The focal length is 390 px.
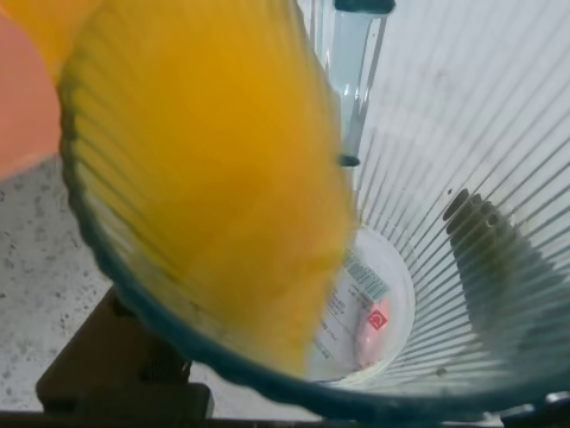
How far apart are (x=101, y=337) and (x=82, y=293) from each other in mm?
152

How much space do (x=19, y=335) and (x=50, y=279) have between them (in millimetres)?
28

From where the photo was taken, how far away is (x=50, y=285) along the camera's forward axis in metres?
0.192

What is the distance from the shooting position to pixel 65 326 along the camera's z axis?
0.666 feet

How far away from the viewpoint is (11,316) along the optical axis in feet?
0.581

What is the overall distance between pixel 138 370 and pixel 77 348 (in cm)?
1.3

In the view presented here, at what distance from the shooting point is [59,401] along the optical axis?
6.5cm

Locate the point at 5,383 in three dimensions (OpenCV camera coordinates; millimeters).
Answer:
(-128, 78, 179)

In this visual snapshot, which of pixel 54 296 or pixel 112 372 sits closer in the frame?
pixel 112 372

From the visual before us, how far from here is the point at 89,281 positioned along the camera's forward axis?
21.2 cm

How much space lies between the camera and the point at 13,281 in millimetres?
176

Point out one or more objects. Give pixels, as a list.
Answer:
- ribbed cup (493, 214)

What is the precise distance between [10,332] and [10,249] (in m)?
0.039

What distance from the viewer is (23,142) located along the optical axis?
0.101 meters

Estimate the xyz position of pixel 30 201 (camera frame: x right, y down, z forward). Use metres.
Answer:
(-0.114, -0.006, 0.177)

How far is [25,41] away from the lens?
119 mm

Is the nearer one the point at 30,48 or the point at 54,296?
the point at 30,48

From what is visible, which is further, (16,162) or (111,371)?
(16,162)
